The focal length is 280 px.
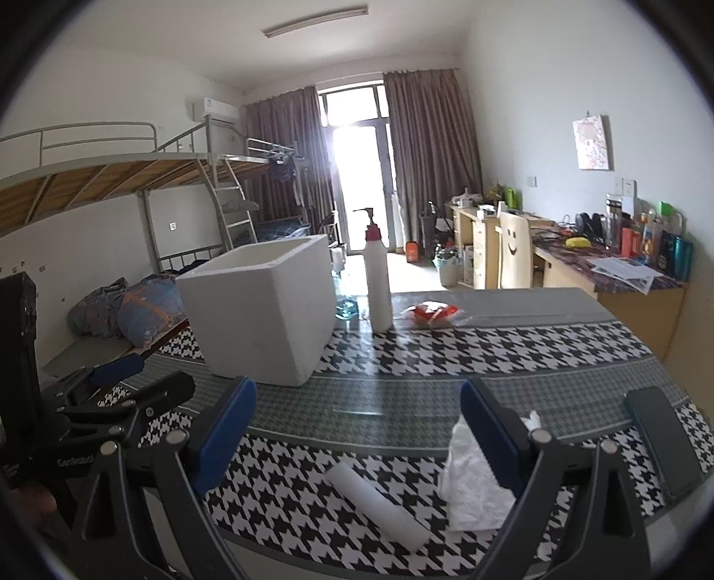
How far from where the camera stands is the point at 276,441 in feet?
0.836

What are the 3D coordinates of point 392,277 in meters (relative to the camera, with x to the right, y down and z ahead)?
(0.386, -0.288, 2.996)

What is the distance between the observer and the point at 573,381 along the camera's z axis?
0.837 ft

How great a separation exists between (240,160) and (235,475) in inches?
103.64

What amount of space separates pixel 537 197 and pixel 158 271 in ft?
11.572

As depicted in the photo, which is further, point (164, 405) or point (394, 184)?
point (394, 184)

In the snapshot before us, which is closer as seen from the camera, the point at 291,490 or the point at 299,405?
the point at 291,490

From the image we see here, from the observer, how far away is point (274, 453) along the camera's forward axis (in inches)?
9.42

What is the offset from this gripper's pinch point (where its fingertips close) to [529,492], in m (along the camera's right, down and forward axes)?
(0.041, 0.010, -0.084)

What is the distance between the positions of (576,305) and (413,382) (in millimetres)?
401

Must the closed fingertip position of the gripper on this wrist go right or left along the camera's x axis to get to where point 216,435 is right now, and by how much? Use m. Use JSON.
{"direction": "left", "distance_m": 0.046}

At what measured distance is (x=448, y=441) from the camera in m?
0.232

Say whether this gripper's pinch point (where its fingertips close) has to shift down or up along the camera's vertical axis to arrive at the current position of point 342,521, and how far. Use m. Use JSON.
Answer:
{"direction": "down", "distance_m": 0.137}

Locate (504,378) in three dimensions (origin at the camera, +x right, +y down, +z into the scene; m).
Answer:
(0.182, 0.092, 0.298)

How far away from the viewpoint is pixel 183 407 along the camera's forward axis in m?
0.306

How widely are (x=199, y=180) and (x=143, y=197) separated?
29.89 inches

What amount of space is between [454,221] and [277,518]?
312.7cm

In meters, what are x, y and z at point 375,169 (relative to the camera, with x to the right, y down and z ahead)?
(0.256, -1.944, 3.631)

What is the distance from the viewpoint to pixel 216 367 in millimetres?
364

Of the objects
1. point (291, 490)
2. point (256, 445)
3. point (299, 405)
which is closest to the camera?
point (291, 490)

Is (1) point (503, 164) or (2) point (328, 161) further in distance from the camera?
(2) point (328, 161)

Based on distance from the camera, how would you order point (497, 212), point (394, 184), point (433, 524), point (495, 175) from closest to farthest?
point (433, 524) → point (497, 212) → point (495, 175) → point (394, 184)

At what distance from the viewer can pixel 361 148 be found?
139.07 inches

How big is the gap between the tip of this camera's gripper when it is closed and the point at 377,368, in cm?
23.6

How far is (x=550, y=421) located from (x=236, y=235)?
390.5 centimetres

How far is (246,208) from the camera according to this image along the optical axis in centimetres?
201.0

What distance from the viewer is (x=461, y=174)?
129.45 inches
